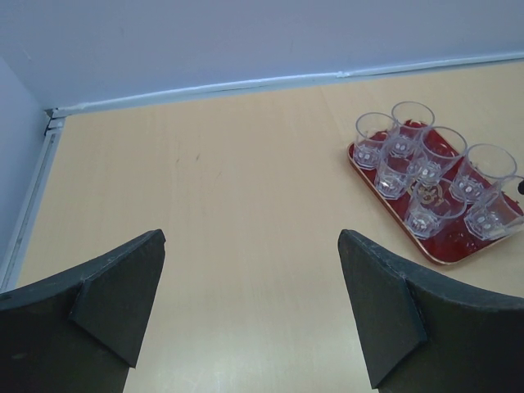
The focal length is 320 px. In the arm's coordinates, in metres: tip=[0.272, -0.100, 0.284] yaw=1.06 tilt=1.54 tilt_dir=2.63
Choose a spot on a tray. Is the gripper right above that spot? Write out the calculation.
Tray: pixel (453, 243)
Spot straight below the gripper: (266, 359)
Gap right in the picture ≈ 0.259 m
Gap up in the picture ≈ 0.138 m
Picture right, in the arm's axes = (cos(yaw), sin(yaw)) = (cos(1.06), sin(1.06)) = (0.489, 0.872)
Picture up, in the arm's axes = (-sin(yaw), cos(yaw)) = (-0.872, 0.489)
Move = gap right × picture right + gap up × picture up = 0.259 × (0.489, 0.872) + 0.138 × (-0.872, 0.489) = (0.006, 0.293) m
New position = tip + move = (0.272, -0.100) + (0.006, 0.293) = (0.278, 0.193) m
Distance to move = √(0.006² + 0.293²) = 0.293 m
Lined up (within 0.02 m)? 0.293 ≥ 0.02, so no
